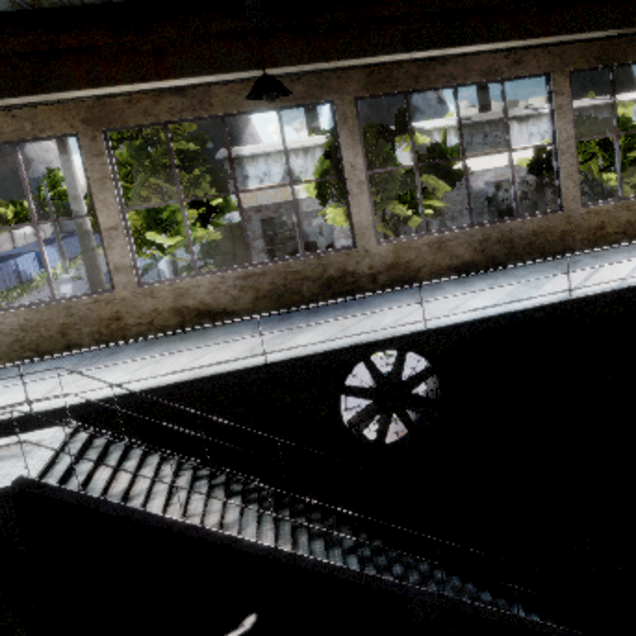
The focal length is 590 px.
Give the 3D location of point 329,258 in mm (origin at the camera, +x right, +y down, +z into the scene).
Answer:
(246, -1109, 10657)

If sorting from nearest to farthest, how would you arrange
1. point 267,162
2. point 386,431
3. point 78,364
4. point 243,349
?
1. point 243,349
2. point 78,364
3. point 386,431
4. point 267,162

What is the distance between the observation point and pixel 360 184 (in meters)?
10.3

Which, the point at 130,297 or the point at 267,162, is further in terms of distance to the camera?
the point at 267,162

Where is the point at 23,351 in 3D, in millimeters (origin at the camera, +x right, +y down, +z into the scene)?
(-4685, 442, 10715)

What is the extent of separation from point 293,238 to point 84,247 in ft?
123

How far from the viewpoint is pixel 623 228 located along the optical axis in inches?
429

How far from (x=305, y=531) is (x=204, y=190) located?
22466 mm

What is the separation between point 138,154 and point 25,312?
59.8 ft

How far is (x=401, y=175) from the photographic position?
25155mm

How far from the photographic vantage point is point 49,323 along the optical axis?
10627 mm

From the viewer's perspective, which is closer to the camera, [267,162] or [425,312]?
[425,312]

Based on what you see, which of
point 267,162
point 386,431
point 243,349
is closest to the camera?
point 243,349

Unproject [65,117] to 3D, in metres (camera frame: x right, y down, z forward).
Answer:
(-3.89, -3.22, 9.79)

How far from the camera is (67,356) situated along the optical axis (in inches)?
423

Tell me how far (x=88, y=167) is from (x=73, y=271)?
5068 centimetres

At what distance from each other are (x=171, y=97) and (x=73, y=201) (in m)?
5.72

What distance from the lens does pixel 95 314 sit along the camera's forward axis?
10637mm

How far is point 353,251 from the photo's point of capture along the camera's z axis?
10649 millimetres

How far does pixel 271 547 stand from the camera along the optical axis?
6898mm

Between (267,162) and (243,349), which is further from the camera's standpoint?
(267,162)

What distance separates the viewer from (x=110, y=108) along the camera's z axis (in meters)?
9.79

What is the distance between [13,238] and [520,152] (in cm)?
5744
